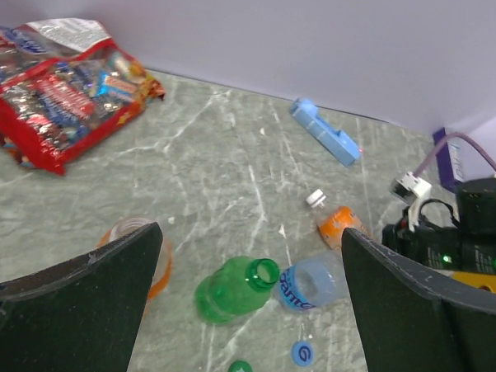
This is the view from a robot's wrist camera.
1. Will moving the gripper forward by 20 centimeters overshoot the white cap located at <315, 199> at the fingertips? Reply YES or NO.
NO.
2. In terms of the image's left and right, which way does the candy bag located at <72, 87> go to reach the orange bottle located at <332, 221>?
Right.
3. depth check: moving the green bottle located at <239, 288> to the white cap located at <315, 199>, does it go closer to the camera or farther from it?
Farther.
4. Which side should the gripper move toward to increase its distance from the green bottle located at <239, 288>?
Right.
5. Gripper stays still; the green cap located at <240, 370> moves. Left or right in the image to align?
Right.
